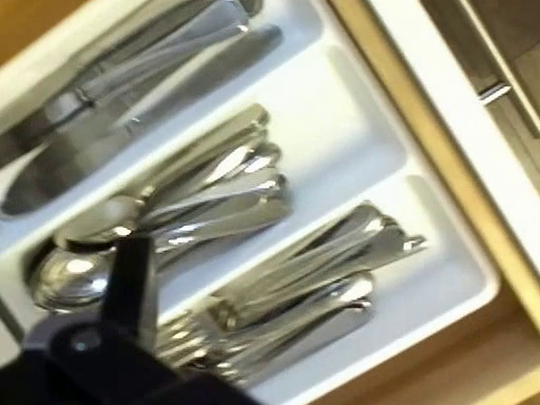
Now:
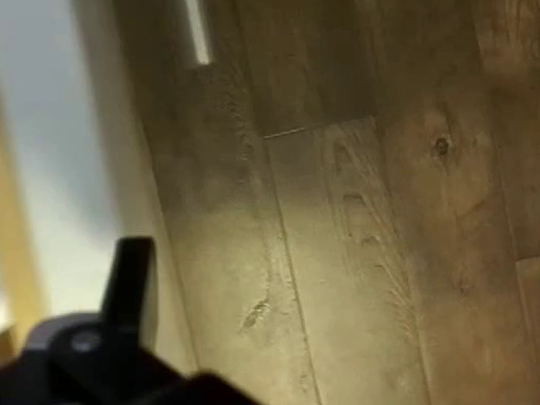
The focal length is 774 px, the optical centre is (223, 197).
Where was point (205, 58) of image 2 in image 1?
hidden
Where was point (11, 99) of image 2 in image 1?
[497, 201]
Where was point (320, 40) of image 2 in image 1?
out of view
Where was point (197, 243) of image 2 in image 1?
hidden
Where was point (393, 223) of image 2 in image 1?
out of view
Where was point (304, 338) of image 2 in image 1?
out of view
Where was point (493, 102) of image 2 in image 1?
out of view
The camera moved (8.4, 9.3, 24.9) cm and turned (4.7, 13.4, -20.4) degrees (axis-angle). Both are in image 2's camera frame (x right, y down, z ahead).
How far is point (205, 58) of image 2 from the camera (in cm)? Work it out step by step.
Same point in image 1: hidden, so can't triangulate
Depth ≈ 99.5 cm
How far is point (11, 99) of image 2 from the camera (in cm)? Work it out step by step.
Same point in image 1: (497, 201)
Lens distortion: small
Without the rotation = (497, 201) rotated by (-4.7, -13.4, 20.4) degrees = (282, 322)
Parallax in x = 282 − 11 = 271 px
Pixels from centre = 282 − 223 = 59 px
Depth = (focal length × move right − pixels from centre × move ahead) / parallax = (774 × 8.4 − 59 × 24.9) / 271 = (6501.6 − 1469.1) / 271 = 5032.5 / 271 = 18.6 cm
